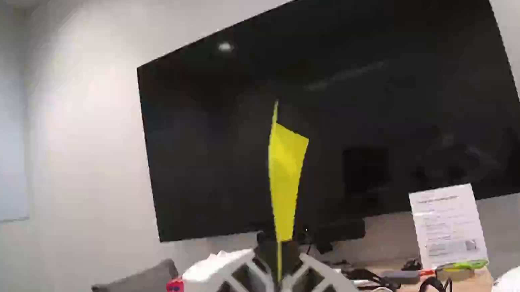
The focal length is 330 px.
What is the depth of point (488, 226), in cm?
118.7
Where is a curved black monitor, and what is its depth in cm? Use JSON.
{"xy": [384, 65], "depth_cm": 122.3}
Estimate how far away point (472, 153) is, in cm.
109.9
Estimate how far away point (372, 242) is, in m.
1.36
